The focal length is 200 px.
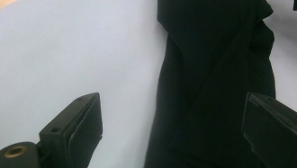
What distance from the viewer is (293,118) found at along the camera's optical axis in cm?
7.0

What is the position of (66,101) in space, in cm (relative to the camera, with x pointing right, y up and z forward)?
(-9.0, -1.9, 21.7)

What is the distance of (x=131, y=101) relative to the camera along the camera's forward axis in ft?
0.750

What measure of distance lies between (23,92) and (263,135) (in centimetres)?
22.7

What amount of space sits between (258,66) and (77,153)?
270 mm

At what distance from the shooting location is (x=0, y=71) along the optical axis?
219 mm

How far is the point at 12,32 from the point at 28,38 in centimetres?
2.0

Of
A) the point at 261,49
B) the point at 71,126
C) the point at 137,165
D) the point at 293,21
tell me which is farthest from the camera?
the point at 293,21

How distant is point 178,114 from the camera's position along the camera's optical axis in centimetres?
22.9

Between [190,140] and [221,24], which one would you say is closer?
[190,140]

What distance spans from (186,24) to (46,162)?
0.799ft

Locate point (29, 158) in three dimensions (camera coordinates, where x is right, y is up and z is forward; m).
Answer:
(-0.036, -0.023, 0.059)

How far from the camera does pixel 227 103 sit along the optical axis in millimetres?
235

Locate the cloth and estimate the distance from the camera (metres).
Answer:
[214,75], 0.245 metres

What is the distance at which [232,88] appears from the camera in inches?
9.47

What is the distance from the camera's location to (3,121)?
0.199 meters

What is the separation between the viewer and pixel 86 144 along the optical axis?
3.12 inches

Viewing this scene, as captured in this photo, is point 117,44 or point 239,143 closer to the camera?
point 239,143
